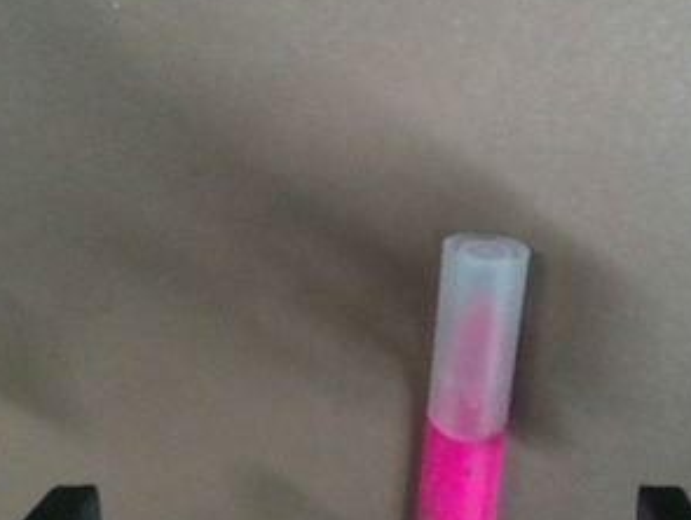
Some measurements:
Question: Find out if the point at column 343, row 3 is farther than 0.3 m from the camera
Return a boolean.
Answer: false

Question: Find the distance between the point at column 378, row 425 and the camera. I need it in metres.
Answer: about 0.181 m

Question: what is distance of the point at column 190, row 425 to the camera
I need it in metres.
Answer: about 0.187 m

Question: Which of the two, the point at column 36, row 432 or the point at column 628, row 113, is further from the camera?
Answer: the point at column 36, row 432

